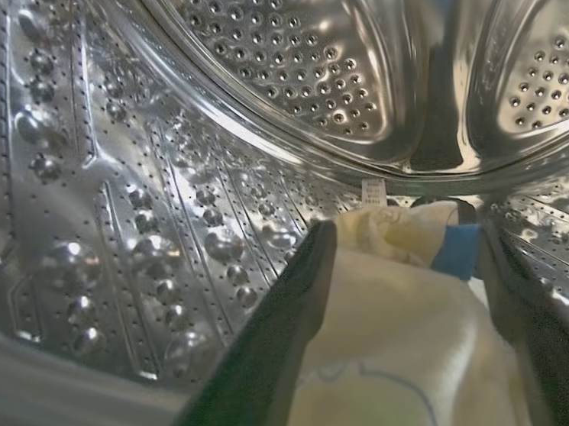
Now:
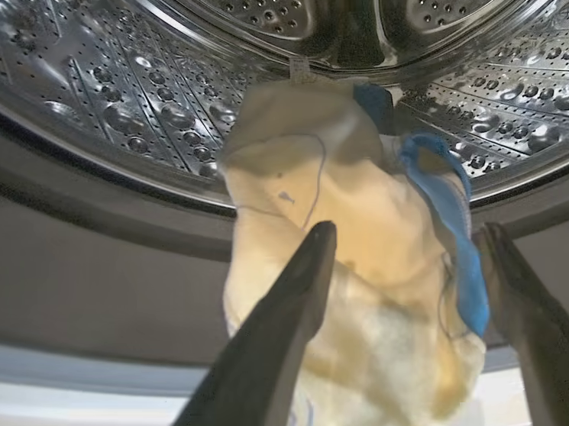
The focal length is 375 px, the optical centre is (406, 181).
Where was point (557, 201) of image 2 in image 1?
out of view
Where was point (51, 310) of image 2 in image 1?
out of view
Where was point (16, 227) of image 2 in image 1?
out of view
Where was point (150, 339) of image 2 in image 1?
out of view
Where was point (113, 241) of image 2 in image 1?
out of view
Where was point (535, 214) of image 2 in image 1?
out of view
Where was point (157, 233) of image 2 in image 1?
out of view
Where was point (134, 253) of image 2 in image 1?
out of view
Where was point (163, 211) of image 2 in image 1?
out of view
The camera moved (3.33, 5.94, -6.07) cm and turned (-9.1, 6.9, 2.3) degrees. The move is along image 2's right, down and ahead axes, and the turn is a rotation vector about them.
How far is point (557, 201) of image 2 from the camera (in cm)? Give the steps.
Same point in image 1: out of view, so can't triangulate
Depth by eye ≈ 16.5 cm
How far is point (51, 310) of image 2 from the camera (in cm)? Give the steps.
Same point in image 1: out of view, so can't triangulate
Depth by eye ≈ 11.7 cm
